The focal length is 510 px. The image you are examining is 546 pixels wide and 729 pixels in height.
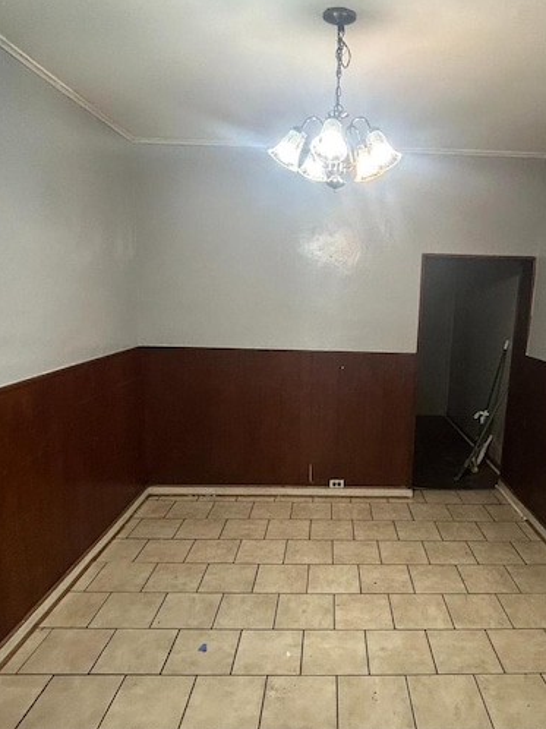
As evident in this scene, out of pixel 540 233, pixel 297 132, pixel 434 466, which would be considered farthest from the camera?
pixel 434 466

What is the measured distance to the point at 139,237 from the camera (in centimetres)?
381

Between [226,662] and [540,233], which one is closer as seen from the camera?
[226,662]

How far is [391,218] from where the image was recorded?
358 cm

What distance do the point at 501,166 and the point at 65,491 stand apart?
11.2 ft

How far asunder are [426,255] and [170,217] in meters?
1.83

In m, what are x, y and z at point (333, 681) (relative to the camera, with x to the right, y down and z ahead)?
(0.25, 1.29, 2.01)

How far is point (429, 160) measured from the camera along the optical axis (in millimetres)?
3500

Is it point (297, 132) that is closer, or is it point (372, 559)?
point (297, 132)

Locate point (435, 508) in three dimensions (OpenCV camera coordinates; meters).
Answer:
(1.21, 1.07, 3.59)

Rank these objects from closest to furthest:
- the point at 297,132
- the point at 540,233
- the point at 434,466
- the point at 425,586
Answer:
the point at 297,132 → the point at 425,586 → the point at 540,233 → the point at 434,466

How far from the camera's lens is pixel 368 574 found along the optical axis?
2772 mm

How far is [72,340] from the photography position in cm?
295

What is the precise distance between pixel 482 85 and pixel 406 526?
2.61m

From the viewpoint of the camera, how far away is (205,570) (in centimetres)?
290

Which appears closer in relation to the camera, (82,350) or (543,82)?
(543,82)

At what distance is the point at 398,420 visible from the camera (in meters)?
3.74

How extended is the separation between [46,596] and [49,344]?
1.22 m

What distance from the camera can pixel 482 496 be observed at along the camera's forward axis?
148 inches

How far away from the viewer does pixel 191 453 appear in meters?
3.98

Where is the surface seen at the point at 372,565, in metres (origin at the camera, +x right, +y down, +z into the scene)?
(0.59, 1.17, 2.86)

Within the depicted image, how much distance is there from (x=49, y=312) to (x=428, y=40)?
6.84ft

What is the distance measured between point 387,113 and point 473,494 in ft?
9.11
